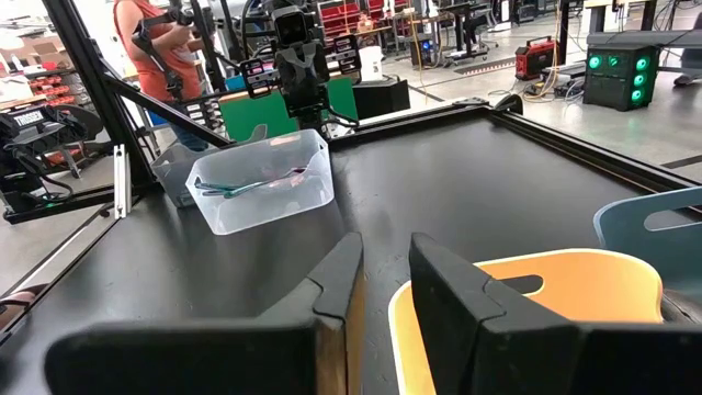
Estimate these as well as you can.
Question: Need depth of the spot at pixel x=545, y=275 from the camera. In feet, please. Reply in plain English.
Answer: Along the camera's viewing axis, the spot at pixel x=545, y=275 is 0.7 feet out.

Question: Quick one: depth of the spot at pixel x=425, y=81 in feet? Reply in plain English.
Answer: In this image, the depth of the spot at pixel x=425, y=81 is roughly 16.7 feet.

Question: Guess how far the spot at pixel x=378, y=20 is from the lens. In feet, please. Reply in plain English.
Answer: The camera is separated from the spot at pixel x=378, y=20 by 16.3 feet.

Question: So is the spot at pixel x=360, y=89 further from the camera than 7 feet, would you say? (yes/no)
Answer: yes

Question: Which is further into the scene, the spot at pixel x=417, y=63 or the spot at pixel x=68, y=85? Reply in plain English.
Answer: Of the spot at pixel x=417, y=63 and the spot at pixel x=68, y=85, the more remote from the camera is the spot at pixel x=417, y=63.

Question: From the viewpoint of this shot, is the spot at pixel x=640, y=300 under 0.9 feet away? (yes/no)
Answer: yes

Question: What's the spatial distance between the spot at pixel x=417, y=63 and the spot at pixel x=360, y=89 in feet? Reply in plain English.
Answer: Measured point to point, the spot at pixel x=417, y=63 and the spot at pixel x=360, y=89 are 8.8 feet apart.

